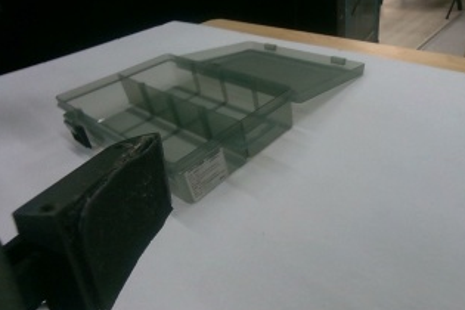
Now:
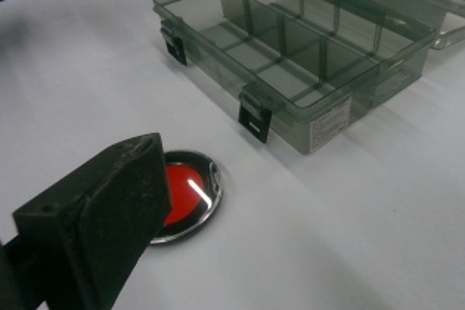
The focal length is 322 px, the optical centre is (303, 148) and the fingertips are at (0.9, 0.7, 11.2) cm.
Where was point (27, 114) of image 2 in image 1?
out of view
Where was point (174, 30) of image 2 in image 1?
[75, 120]
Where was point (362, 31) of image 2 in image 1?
[245, 97]
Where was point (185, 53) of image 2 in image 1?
[88, 138]
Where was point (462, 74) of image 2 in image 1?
[327, 118]
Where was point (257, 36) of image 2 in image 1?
[158, 115]
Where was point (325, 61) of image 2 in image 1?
[207, 125]
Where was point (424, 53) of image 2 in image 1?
[288, 106]
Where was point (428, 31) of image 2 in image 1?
[285, 88]
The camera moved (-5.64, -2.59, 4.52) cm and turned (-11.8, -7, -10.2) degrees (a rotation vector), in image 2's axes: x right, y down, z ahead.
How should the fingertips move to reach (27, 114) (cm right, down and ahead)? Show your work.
Same point in image 1: out of view, so can't triangulate
Estimated depth ≈ 24.0 cm
Right of the camera ≈ -20.8 cm
Down from the camera ≈ -2.6 cm
Offset = (right, down, depth) - fingertips = (-20.8, -2.6, 24.0) - (0.9, 0.7, 11.2) = (-21.7, -3.3, 12.8) cm
Would the fingertips close on that exact spot? no
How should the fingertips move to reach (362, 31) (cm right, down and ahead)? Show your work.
Same point in image 1: (245, 97)
Lens distortion: small
With the camera's turn undone = (245, 97) rotated by (11.8, 7, 10.2) degrees = (299, 21)
Parallax in x = 299 - 362 = -63 px
Pixels from centre = 299 - 303 = -4 px
Depth = (focal length × move right - pixels from centre × move ahead) / parallax = (322 × (-5.64) - (-4) × 4.52) / (-63) = (-1816.08 - (-18.08)) / (-63) = -1798 / (-63) = 28.5 cm
Right of the camera = (x - centre x) × depth / focal length = (362 - 303) × 28.5 / 322 = 5.2 cm
Down from the camera = (y - centre y) × depth / focal length = (31 - 148) × 28.5 / 322 = -10.4 cm
Offset = (right, down, depth) - fingertips = (5.2, -10.4, 28.5) - (0.9, 0.7, 11.2) = (4.3, -11.1, 17.3) cm
Would the fingertips close on that exact spot? no
